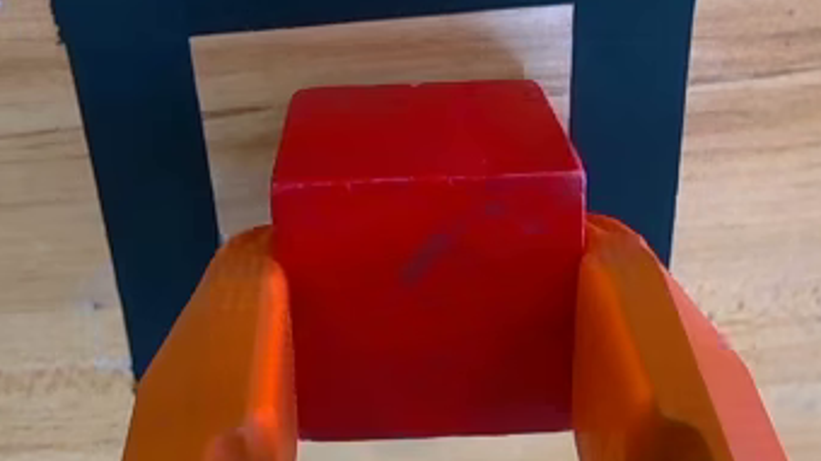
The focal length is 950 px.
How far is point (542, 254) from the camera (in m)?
0.124
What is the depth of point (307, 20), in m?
0.153
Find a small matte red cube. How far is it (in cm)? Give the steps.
Location: (423, 249)
Edge pixels: (281, 266), (581, 254)
Apparent size = √((581 - 281)² + (266 - 254)²) = 300 px
Physical size ≈ 3.9 cm
Distance from the camera = focal length · physical size / apparent size = 950 · 3.9 / 300 = 12.3 cm
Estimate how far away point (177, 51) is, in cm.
15.5
